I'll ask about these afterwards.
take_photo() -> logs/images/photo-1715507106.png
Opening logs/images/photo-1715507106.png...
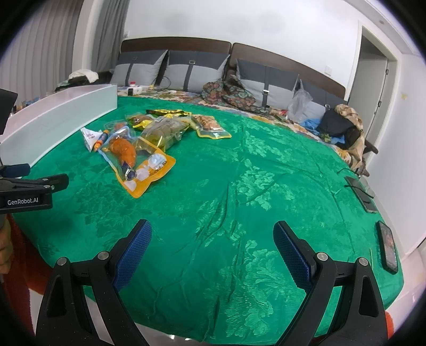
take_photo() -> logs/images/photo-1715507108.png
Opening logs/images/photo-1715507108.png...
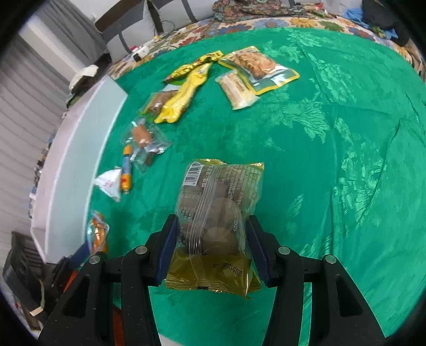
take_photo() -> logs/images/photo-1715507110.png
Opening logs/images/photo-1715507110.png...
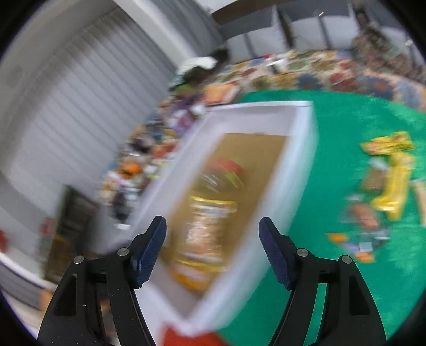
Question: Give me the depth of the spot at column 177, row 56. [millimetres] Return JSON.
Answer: {"answer_mm": 1386}

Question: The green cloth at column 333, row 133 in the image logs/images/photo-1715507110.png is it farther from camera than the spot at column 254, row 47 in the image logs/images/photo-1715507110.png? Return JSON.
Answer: {"answer": false}

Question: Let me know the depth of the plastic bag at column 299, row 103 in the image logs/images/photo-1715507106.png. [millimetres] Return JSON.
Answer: {"answer_mm": 1158}

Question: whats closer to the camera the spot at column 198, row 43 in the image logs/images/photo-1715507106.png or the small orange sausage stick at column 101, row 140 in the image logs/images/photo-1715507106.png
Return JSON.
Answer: {"answer": "small orange sausage stick at column 101, row 140 in the image logs/images/photo-1715507106.png"}

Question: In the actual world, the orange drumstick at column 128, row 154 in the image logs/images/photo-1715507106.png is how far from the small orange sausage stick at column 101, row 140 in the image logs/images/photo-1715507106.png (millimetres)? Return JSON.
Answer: {"answer_mm": 114}

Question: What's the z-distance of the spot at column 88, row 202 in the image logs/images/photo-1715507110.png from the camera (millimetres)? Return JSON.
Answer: {"answer_mm": 2278}

